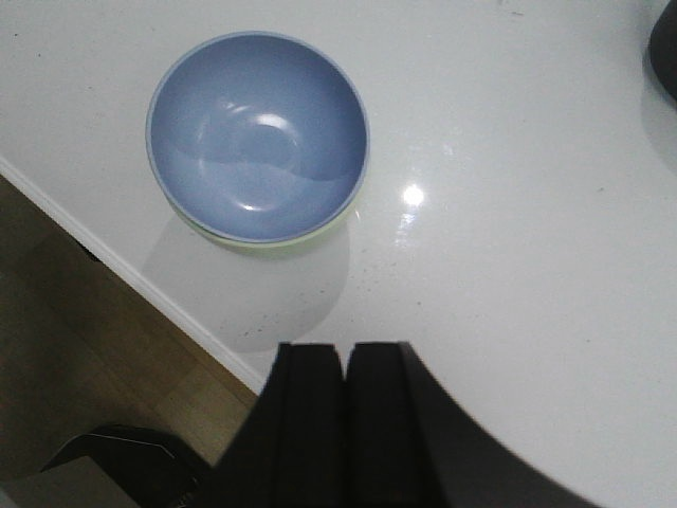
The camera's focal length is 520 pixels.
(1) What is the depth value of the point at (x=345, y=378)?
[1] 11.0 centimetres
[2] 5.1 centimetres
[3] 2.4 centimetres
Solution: [1]
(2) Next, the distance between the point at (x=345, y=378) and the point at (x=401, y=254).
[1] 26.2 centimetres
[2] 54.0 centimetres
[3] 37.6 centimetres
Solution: [1]
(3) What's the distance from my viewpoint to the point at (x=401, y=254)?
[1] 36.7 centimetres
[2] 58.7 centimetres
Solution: [1]
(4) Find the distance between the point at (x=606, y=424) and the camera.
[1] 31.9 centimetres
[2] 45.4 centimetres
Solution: [1]
